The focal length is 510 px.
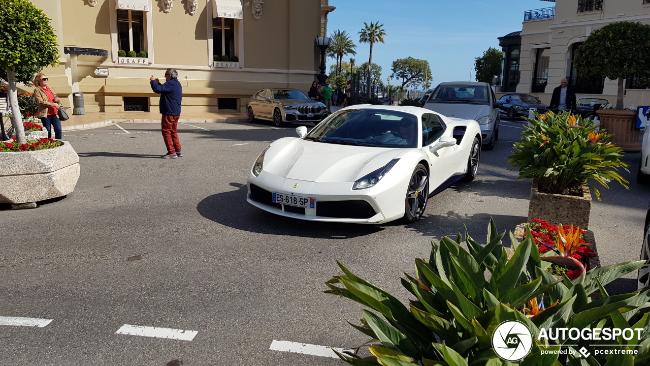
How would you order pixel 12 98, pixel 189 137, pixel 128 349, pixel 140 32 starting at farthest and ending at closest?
1. pixel 140 32
2. pixel 189 137
3. pixel 12 98
4. pixel 128 349

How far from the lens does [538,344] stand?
1.65 meters

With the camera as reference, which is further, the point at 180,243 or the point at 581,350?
the point at 180,243

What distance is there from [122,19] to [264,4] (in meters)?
6.44

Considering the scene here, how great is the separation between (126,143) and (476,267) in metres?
12.3

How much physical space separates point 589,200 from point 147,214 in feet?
16.5

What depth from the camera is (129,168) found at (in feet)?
30.8

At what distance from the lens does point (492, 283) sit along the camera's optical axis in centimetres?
193

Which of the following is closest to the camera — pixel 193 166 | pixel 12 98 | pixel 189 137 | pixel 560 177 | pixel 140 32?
pixel 560 177

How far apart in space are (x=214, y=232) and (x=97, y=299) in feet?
6.05

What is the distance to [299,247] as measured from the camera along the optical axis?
16.7 ft

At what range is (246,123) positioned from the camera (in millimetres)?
19656

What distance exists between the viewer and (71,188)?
23.3 ft

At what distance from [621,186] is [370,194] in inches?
214

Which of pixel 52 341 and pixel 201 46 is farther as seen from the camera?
pixel 201 46

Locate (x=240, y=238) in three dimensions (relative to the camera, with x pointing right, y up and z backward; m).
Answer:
(-0.89, -0.59, -5.36)

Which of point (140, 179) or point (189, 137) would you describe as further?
point (189, 137)

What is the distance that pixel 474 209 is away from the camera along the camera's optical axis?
22.2 feet

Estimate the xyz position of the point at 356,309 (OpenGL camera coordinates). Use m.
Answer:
(0.23, -0.93, -3.76)

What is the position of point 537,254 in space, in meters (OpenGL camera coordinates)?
(0.91, -0.31, -2.18)

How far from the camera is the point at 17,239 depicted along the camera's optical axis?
528 centimetres

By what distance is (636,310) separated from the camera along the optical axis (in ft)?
6.04

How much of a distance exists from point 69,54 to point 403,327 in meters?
21.5
